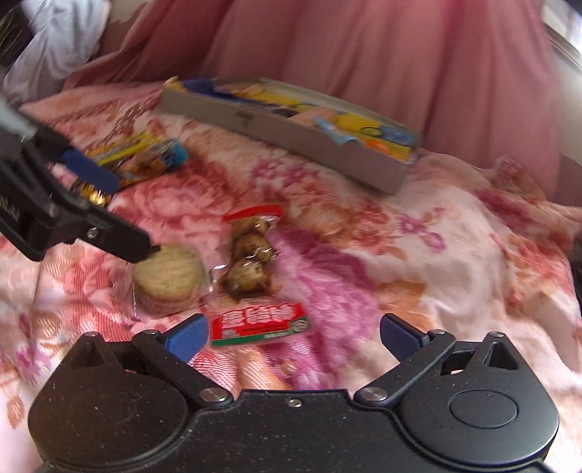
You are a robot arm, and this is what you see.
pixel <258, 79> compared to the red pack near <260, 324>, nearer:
red pack near <260, 324>
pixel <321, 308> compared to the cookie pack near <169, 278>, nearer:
cookie pack near <169, 278>
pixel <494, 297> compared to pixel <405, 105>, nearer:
pixel <494, 297>
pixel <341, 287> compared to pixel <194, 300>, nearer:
pixel <194, 300>
